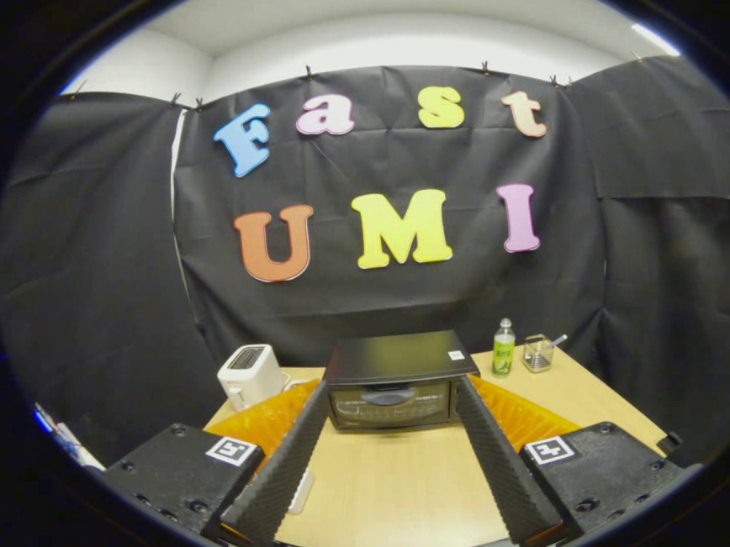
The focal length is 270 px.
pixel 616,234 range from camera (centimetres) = 75
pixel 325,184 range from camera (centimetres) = 93
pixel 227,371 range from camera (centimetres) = 62
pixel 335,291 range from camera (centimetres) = 99
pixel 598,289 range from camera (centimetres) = 88
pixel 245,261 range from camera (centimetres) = 97
